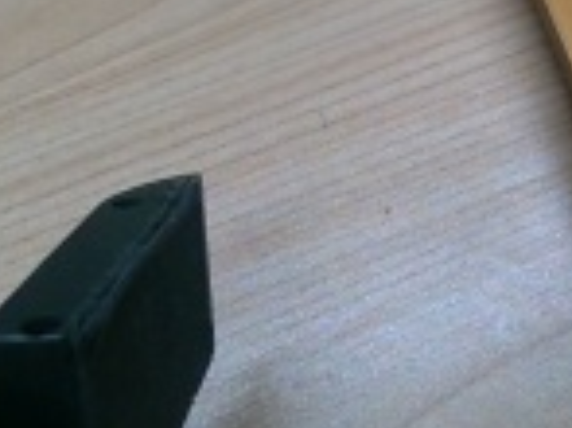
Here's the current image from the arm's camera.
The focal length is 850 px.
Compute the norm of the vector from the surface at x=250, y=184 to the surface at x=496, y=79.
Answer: 4.6 centimeters.
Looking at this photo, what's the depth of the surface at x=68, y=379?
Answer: 6.9 centimeters.
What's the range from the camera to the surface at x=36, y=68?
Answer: 15.4 centimeters.
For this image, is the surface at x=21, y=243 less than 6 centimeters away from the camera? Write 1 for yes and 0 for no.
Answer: 0
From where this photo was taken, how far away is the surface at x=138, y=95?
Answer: 14.8 centimeters.
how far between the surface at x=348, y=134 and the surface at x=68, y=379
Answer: 8.0 centimeters.
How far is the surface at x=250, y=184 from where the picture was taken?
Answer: 13.6 centimeters.
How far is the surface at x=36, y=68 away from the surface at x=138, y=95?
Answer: 2.0 centimeters.
